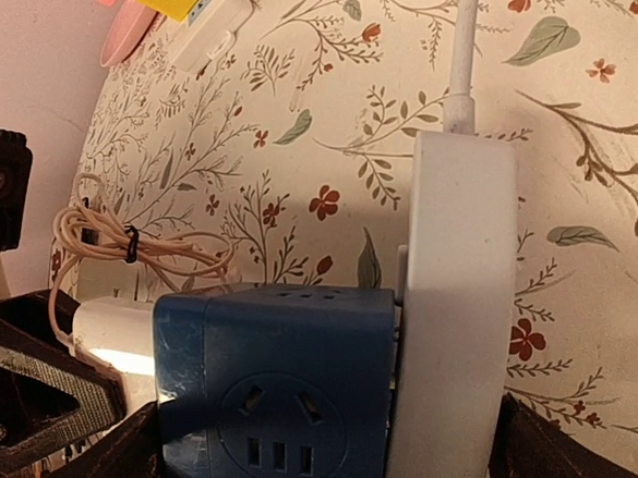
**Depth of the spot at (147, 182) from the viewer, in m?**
Roughly 0.31 m.

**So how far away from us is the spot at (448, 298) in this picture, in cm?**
Roughly 8 cm.

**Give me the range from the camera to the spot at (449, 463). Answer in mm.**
Roughly 73 mm.

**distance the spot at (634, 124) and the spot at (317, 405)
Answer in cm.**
That's roughly 13 cm.

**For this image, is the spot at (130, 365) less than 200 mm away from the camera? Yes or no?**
yes

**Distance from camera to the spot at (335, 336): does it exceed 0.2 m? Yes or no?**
no

